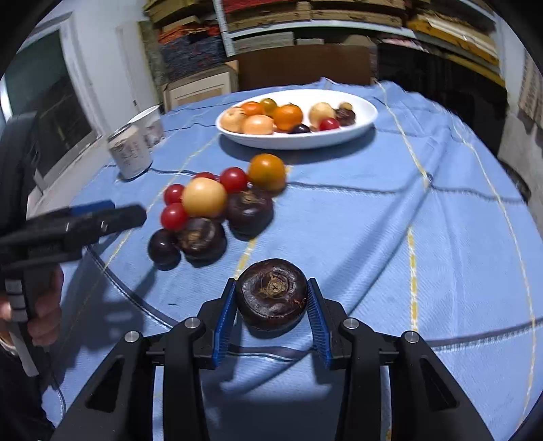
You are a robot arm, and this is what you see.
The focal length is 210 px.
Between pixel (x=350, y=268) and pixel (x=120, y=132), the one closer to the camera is pixel (x=350, y=268).
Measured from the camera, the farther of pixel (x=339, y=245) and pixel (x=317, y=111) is pixel (x=317, y=111).
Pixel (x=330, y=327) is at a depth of 3 inches.
